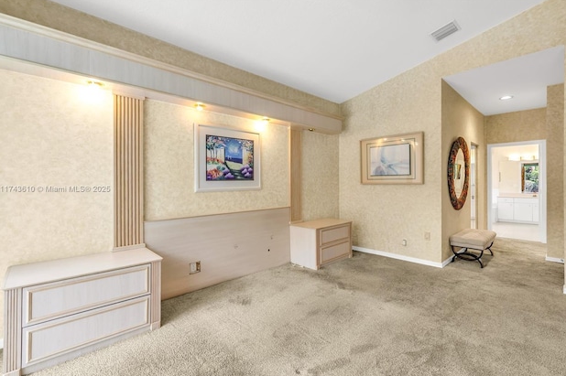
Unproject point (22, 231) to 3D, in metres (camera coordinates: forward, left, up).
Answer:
(2.21, 2.12, -0.36)

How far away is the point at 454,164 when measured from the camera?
4.36 metres

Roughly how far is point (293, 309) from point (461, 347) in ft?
4.72

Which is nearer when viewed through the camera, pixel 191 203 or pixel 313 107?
pixel 191 203

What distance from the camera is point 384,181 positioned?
4584mm

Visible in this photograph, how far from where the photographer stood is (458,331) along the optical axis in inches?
89.9

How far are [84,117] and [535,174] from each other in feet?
35.0

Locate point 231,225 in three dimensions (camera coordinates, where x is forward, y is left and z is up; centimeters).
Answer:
(356, 68, -50)

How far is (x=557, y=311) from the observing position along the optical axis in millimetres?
2614

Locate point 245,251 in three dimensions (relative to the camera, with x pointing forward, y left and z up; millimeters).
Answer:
(3734, 512, -875)

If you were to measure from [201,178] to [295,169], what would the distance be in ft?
5.41

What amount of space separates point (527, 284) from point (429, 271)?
1.08 metres

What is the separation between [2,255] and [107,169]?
1.00 metres

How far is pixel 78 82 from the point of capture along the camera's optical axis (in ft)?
7.88

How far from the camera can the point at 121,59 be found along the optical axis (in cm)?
240

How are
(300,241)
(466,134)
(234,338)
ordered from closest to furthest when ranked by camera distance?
(234,338), (300,241), (466,134)

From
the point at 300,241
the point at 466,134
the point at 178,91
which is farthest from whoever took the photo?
the point at 466,134

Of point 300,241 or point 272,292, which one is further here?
point 300,241

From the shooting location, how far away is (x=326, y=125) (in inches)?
180

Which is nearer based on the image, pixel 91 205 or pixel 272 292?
pixel 91 205

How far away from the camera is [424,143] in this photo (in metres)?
4.14

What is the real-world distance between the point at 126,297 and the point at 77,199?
102cm

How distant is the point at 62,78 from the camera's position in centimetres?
229
